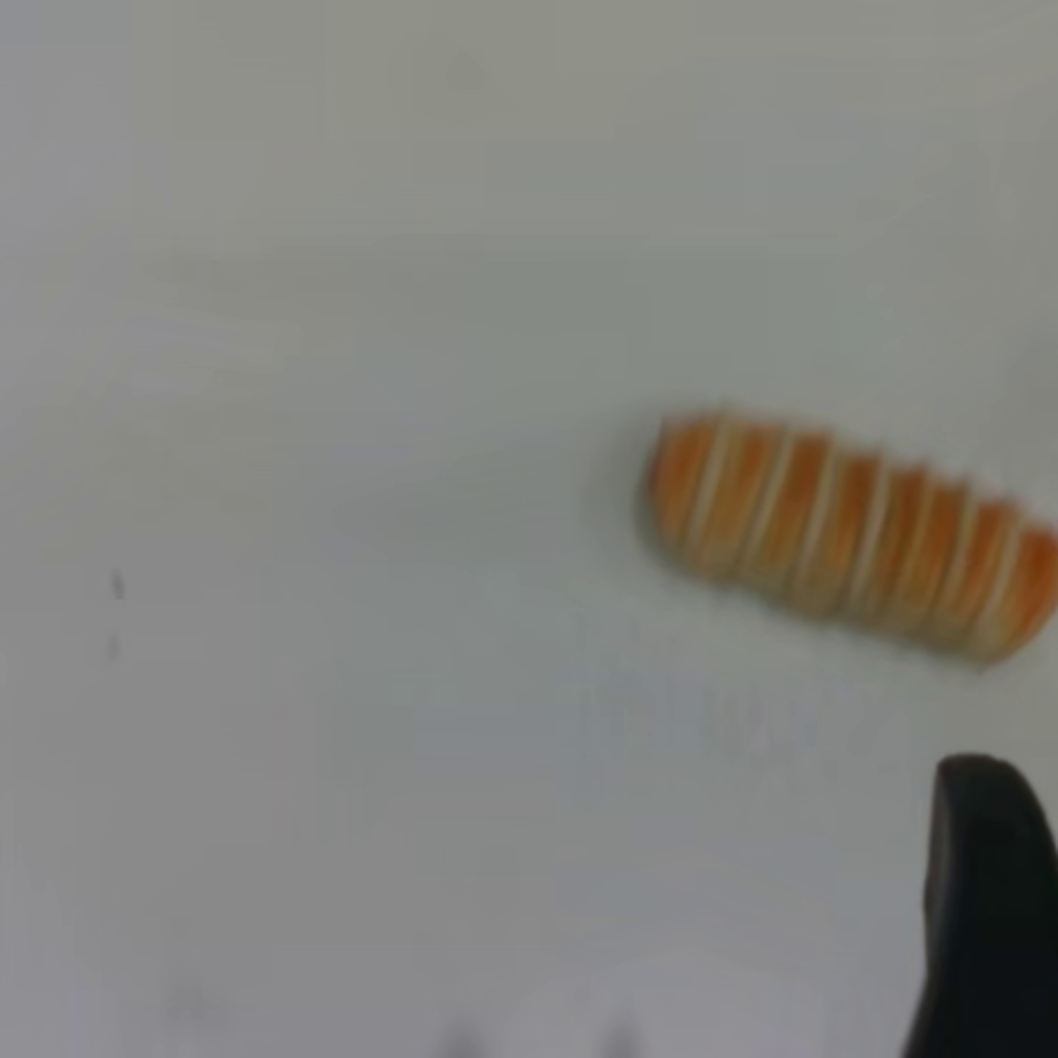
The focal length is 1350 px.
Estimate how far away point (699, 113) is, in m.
0.522
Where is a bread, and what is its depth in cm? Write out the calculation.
Pixel: (825, 527)
Edges: (651, 466), (1056, 604)
Size in the image = √((1056 − 651)² + (604 − 466)²) = 428 px
Real size ≈ 13.3 cm
Depth = focal length × real size / size in the image = 1350 × 13.3 / 428 = 42.0 cm
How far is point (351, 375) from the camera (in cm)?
43.5
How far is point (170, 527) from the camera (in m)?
0.399
